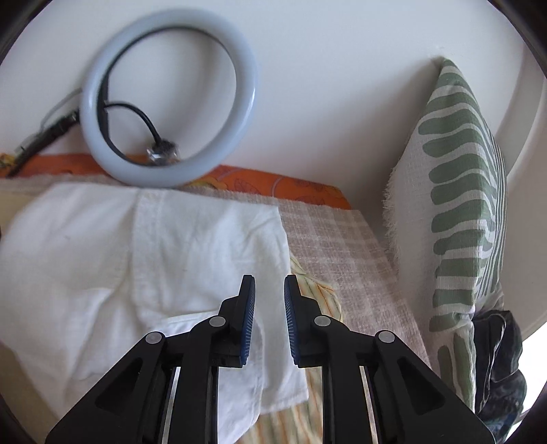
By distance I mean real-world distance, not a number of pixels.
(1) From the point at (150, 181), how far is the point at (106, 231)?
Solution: About 3.7 inches
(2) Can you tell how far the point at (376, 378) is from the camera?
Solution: About 1.9 inches
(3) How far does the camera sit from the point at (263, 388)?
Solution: About 4.7 inches
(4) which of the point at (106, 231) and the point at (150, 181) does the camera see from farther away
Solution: The point at (150, 181)
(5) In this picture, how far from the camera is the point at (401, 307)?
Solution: About 8.8 inches
